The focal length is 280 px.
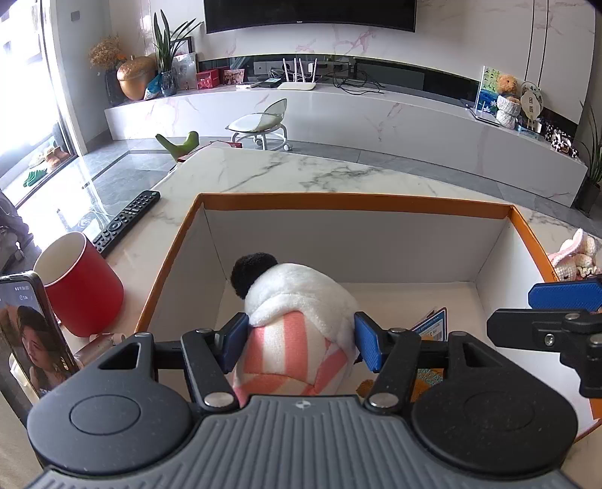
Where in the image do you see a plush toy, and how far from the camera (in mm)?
[297, 320], 125 mm

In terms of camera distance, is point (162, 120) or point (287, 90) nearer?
point (287, 90)

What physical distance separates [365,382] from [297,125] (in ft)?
4.792

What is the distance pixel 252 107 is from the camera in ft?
4.670

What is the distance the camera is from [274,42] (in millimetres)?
1328

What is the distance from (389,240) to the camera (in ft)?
0.812

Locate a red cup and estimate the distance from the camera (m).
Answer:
(81, 286), 0.206 m

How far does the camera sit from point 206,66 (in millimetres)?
1537

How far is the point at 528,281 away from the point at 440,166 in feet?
4.449

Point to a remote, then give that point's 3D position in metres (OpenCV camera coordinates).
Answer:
(126,222), at (-0.270, -0.045, 0.368)

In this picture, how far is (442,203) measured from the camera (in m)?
0.217

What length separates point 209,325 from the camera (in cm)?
24.3

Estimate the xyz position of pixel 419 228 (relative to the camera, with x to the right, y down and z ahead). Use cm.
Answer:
(10.4, -2.1, 23.6)

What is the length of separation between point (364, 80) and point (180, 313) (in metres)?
1.646

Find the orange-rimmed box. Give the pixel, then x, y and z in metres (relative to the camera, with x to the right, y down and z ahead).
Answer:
[354, 202], at (0.041, -0.040, 0.222)

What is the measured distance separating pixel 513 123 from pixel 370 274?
4.942 ft

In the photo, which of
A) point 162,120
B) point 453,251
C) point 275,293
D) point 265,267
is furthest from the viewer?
point 162,120

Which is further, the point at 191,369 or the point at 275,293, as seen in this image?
the point at 275,293

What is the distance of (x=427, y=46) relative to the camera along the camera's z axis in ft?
3.613

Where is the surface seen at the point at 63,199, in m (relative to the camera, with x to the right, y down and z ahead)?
(-1.544, -0.334, 1.299)

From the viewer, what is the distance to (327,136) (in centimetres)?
143.2
